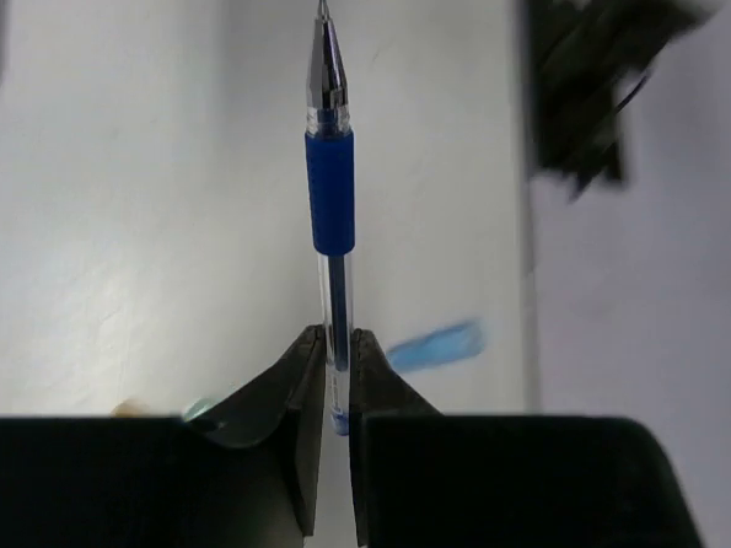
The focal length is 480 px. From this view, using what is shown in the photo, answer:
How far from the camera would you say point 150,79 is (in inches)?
13.69

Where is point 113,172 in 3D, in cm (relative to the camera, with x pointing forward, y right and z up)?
(32.9, -17.4, 7.0)

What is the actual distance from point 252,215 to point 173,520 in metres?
0.336

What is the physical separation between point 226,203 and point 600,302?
35.2cm

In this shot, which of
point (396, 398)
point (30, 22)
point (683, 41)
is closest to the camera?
point (396, 398)

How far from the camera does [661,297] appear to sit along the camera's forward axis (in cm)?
49.2

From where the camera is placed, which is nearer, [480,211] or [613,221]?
[480,211]

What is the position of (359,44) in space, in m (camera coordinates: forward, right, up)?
(0.414, -0.005, 0.195)

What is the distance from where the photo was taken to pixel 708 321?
1.678 feet

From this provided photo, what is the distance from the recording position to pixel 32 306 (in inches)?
11.77

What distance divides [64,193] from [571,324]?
423 millimetres

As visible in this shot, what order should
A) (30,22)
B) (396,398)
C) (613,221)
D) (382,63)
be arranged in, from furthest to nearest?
(613,221) → (382,63) → (30,22) → (396,398)

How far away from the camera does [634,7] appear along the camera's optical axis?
35.9cm

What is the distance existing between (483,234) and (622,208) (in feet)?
0.570

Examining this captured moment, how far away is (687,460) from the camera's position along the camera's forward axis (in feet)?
1.540

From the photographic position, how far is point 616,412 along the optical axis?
0.447 metres

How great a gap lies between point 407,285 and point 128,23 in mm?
285

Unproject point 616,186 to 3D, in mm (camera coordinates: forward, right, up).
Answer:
(495, 256, 89)

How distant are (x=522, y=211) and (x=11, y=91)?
40.5cm

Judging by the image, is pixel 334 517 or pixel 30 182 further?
pixel 334 517

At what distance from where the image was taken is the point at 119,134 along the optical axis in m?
0.334

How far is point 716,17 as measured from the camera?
60.0 cm

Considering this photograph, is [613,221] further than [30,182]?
Yes
